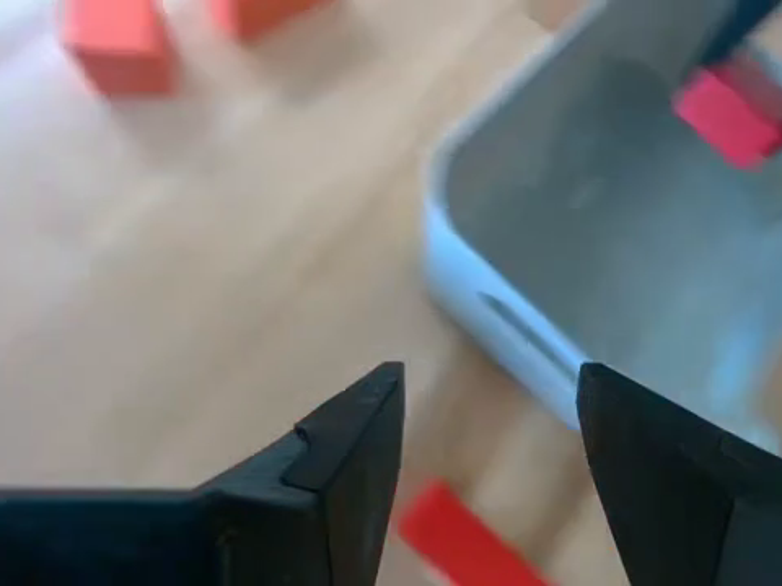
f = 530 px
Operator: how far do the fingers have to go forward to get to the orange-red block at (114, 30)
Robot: Approx. 5.1 inches.
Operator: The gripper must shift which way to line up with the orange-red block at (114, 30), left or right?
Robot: Should be left.
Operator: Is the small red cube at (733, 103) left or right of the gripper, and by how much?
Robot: Roughly 3.1 inches to the right for the small red cube at (733, 103).
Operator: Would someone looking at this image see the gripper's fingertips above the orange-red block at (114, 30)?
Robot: No.
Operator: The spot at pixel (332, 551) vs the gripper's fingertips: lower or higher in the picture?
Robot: The spot at pixel (332, 551) is lower in the picture.
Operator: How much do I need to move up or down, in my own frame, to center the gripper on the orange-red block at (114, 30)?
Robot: 3.3 inches up in the wrist view.
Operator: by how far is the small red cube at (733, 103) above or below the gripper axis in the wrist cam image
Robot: Approximately 2.2 inches up.
